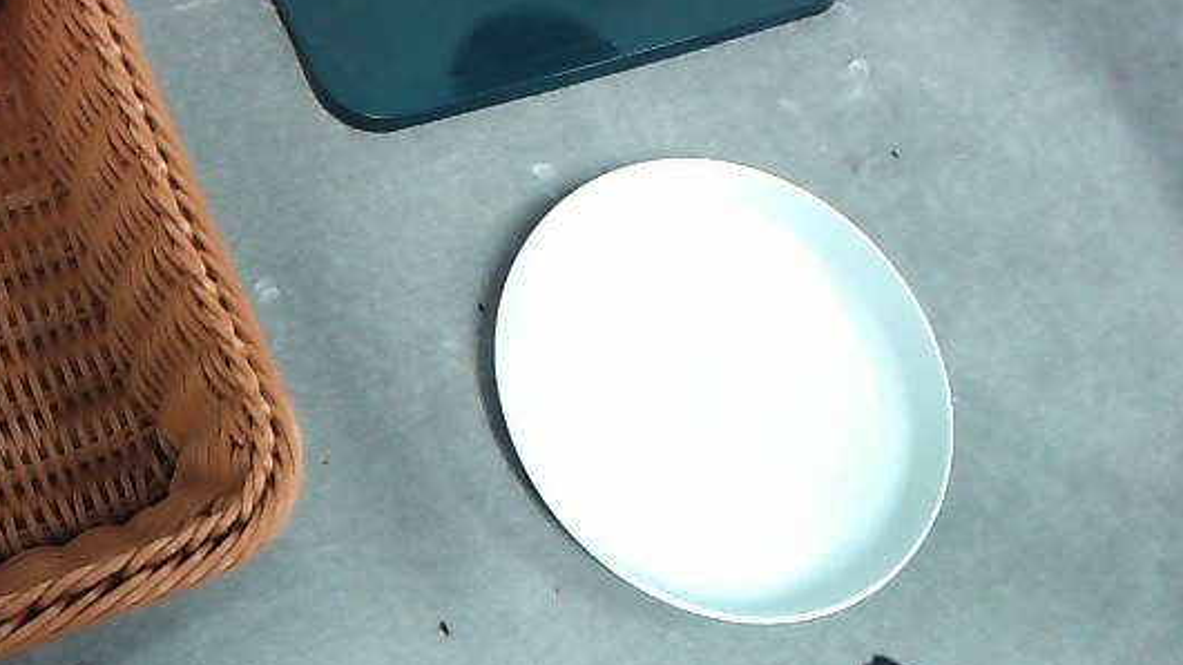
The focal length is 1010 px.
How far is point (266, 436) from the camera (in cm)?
28.2
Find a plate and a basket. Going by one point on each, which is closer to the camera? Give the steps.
Plate: pixel (724, 384), depth ≈ 39.6 cm
Basket: pixel (7, 358), depth ≈ 33.0 cm
Comparison: 33.0 < 39.6
Closer: basket
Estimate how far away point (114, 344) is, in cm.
33.8
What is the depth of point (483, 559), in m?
0.354
